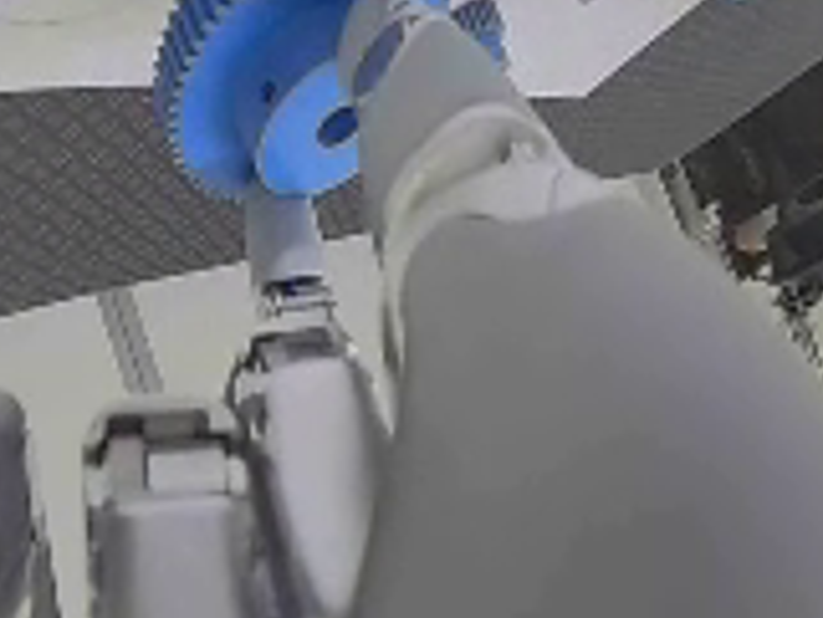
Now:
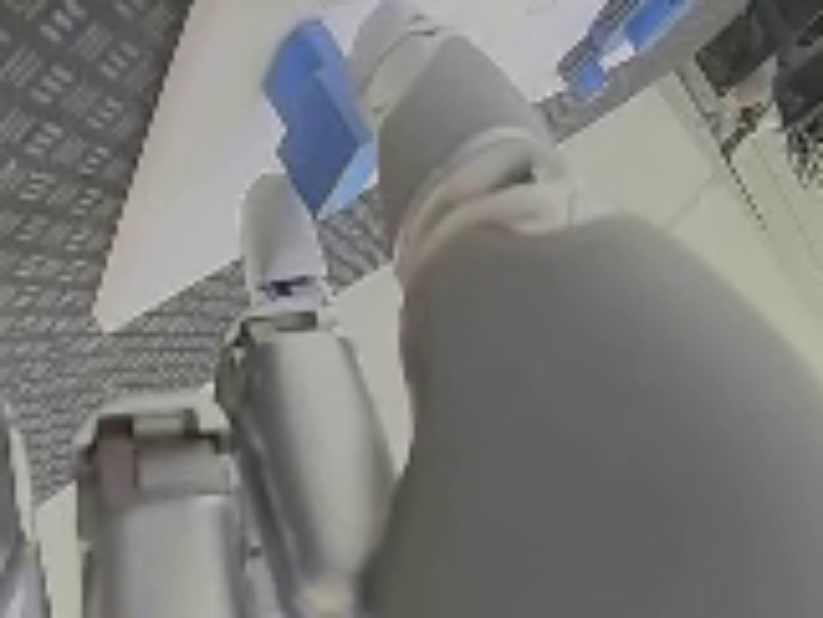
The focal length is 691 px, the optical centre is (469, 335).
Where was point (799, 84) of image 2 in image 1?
[797, 240]
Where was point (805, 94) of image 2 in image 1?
[801, 252]
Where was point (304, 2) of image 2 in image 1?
out of view
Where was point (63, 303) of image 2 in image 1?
out of view
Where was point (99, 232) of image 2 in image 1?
out of view
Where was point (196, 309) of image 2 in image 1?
out of view
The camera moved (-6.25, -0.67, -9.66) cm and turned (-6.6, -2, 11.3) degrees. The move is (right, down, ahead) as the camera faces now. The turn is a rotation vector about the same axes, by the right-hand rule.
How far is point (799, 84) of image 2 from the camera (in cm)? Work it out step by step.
In image 1: (797, 240)
Lens distortion: too large to triangulate
Depth by eye ≈ 194.2 cm
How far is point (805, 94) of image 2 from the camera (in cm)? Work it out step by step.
In image 1: (801, 252)
Lens distortion: too large to triangulate
Depth by eye ≈ 194.4 cm
